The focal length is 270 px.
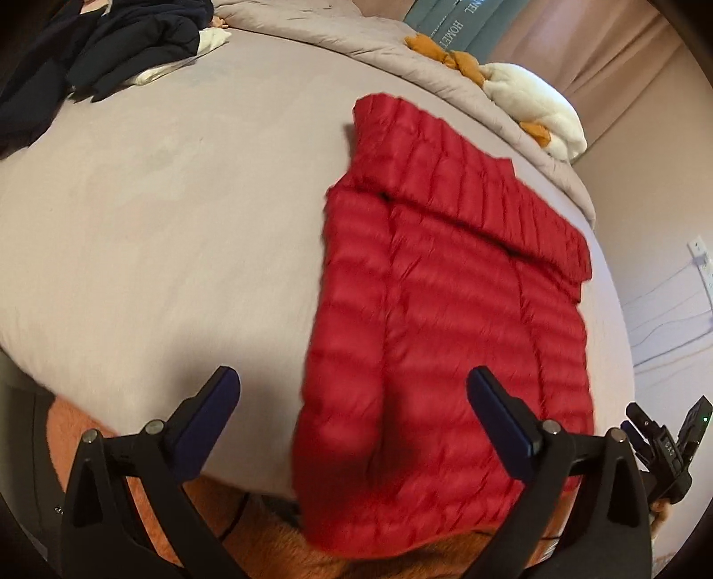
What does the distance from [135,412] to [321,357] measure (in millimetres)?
129

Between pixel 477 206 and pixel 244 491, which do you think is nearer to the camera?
pixel 244 491

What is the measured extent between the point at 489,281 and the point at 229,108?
37.2 centimetres

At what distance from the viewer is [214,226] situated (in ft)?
0.626

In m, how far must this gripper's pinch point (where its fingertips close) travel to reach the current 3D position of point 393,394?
0.056

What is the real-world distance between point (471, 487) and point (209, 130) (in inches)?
16.66

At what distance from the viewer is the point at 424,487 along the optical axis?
14.4cm

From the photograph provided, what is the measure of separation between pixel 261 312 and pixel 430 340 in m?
0.122

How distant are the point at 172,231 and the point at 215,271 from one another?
54 millimetres

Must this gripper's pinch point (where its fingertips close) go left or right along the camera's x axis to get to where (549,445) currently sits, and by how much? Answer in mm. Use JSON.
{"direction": "right", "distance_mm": 54}

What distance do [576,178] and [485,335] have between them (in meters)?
1.042

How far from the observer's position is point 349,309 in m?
0.187

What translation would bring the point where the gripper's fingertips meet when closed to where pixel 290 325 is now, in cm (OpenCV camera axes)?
(-4.5, -1.2, 5.1)

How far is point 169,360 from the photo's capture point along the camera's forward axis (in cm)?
13.9

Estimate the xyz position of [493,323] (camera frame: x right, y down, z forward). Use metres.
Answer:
(0.123, 0.028, 0.225)

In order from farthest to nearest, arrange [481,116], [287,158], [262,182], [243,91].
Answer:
1. [481,116]
2. [243,91]
3. [287,158]
4. [262,182]

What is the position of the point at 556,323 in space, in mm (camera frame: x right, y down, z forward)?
(255, 39, 283)

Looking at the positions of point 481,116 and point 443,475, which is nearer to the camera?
point 443,475

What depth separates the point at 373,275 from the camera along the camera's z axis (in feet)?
0.675

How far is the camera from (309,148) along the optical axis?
10.91 inches

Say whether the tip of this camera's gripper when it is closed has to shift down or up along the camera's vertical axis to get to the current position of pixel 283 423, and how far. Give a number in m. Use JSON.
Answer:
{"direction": "down", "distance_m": 0.047}

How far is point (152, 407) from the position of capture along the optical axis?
4.79 inches

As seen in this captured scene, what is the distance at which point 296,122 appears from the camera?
0.295 metres

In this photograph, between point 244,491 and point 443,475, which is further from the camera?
point 443,475

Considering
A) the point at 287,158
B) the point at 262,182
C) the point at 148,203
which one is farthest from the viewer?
the point at 287,158

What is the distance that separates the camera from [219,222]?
0.194 metres

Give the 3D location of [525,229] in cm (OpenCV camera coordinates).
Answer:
(21.5, -8.1, 29.8)
